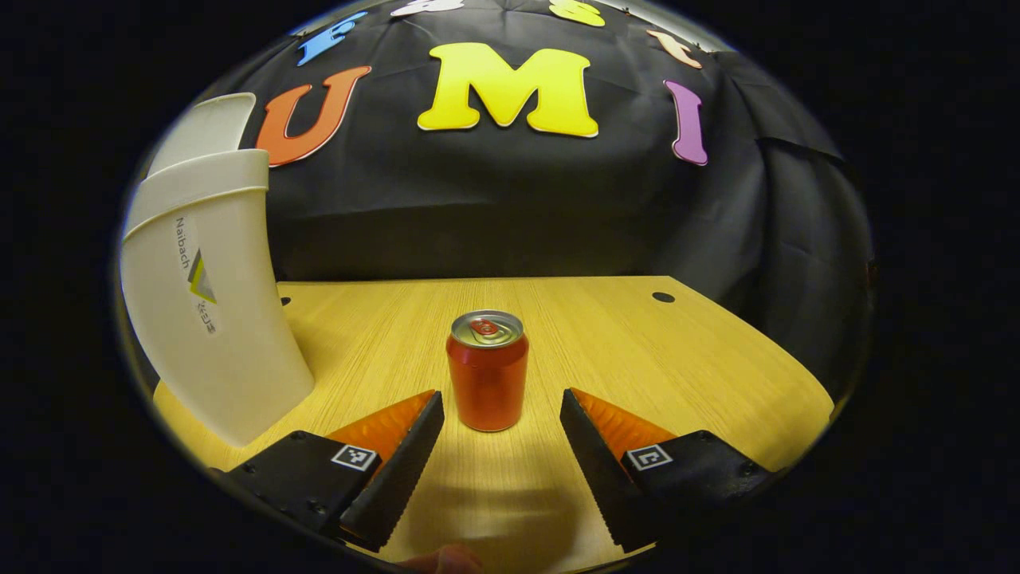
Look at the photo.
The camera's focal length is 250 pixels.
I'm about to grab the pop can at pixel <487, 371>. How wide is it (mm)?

55 millimetres.

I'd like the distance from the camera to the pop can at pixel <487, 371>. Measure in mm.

161 millimetres.

